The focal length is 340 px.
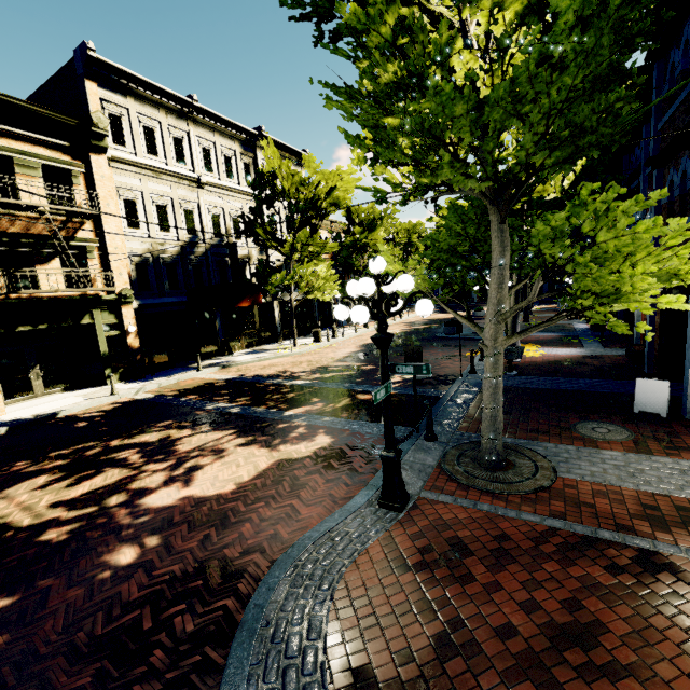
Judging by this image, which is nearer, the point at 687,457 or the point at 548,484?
the point at 548,484

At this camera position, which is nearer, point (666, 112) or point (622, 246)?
point (622, 246)

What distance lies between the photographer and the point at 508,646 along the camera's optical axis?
3.12 metres

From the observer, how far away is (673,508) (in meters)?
4.70

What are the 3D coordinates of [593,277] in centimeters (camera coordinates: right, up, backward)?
(305, 83, -423)

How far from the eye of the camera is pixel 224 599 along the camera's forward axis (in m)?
4.03

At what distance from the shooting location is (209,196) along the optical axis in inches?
805

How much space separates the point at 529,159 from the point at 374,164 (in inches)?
119

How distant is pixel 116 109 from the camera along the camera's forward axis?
52.6 ft

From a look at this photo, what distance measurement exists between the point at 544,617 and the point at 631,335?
57.9 feet

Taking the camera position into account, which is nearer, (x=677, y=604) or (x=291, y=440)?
(x=677, y=604)

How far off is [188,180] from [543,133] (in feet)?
63.9

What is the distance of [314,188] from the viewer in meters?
18.5

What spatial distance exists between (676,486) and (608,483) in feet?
2.85

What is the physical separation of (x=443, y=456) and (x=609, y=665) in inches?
146

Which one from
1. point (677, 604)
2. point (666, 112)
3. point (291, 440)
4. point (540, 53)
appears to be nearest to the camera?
point (677, 604)

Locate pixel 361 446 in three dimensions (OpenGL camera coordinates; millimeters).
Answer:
(367, -2236, -7570)

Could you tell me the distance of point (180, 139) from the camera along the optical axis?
19.0 m

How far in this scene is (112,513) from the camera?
19.4 feet

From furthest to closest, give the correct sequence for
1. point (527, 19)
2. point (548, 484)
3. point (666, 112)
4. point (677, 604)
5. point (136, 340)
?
point (136, 340) > point (666, 112) > point (548, 484) > point (527, 19) > point (677, 604)

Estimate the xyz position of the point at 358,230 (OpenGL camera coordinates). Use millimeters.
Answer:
(1050, 8944, -26875)

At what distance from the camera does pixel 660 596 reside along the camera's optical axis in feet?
11.4

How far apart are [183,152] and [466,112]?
19757 millimetres
